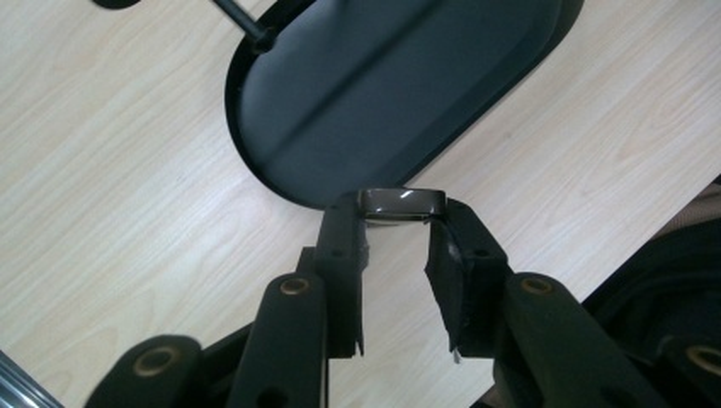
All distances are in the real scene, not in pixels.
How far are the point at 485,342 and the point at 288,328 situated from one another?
0.04 meters

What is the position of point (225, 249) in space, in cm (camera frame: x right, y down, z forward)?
(-10.6, 3.5, 28.9)

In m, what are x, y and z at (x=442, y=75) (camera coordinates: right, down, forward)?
(0.065, -0.101, 0.290)

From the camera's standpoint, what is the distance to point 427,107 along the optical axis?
0.29 meters

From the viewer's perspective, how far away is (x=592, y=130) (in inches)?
11.92

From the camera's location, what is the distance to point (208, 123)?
28.1cm

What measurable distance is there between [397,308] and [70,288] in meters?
0.26

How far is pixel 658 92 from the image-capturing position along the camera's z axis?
0.30 metres

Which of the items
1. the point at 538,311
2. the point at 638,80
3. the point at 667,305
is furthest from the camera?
the point at 667,305

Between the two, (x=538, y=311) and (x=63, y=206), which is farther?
(x=63, y=206)

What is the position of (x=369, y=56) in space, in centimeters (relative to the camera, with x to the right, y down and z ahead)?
(0.7, -11.4, 28.4)

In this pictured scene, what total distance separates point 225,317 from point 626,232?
34.1cm

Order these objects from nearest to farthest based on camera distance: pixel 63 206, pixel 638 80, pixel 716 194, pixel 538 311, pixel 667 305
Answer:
pixel 538 311, pixel 63 206, pixel 638 80, pixel 667 305, pixel 716 194

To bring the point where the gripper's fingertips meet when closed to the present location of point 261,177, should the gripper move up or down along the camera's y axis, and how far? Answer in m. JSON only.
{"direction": "up", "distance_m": 0.028}

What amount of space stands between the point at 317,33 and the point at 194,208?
16.4 centimetres

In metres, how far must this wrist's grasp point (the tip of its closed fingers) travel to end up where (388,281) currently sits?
0.20

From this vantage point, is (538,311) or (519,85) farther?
(519,85)

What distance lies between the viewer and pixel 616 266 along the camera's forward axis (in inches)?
12.30

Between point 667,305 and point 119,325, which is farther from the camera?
point 667,305

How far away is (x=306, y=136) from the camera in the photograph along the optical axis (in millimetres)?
286

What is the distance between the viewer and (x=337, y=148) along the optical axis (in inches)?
11.38

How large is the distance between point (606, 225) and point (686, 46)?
6.32 inches

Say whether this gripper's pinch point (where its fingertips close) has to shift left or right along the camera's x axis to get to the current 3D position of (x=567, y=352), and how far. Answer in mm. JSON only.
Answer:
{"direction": "right", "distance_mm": 21}

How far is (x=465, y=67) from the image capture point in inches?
11.43

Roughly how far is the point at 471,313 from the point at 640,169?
1.039ft

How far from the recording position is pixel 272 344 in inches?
2.23

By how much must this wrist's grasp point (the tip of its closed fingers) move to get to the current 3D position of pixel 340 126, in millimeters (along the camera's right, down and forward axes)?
(-25, -68, 174)
